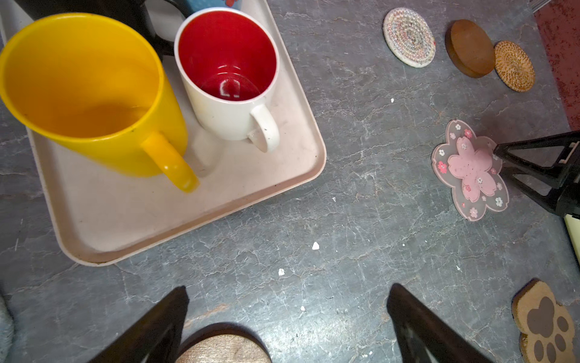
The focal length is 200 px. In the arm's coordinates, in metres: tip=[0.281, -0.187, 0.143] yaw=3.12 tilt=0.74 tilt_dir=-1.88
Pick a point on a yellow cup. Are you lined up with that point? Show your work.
Yellow cup: pixel (88, 88)
Going straight down, the gripper lands at: (254, 261)
Error right in the picture ≈ -0.144 m
Error up in the picture ≈ 0.134 m
Picture right, in the arm's axes = (cos(yaw), sin(yaw)) = (cos(3.12), sin(3.12)) = (-1.000, 0.022)
Picture up, in the arm's axes = (-sin(yaw), cos(yaw)) = (-0.022, -1.000)
Move = error right × picture right + error up × picture up = -0.144 × (-1.000, 0.022) + 0.134 × (-0.022, -1.000) = (0.141, -0.137) m
Goal = tip + move = (0.281, -0.187) + (0.141, -0.137) = (0.422, -0.324) m
Distance to move = √(0.141² + (-0.137)²) = 0.197 m
Lined up (within 0.02 m)? 0.197 ≥ 0.02, so no
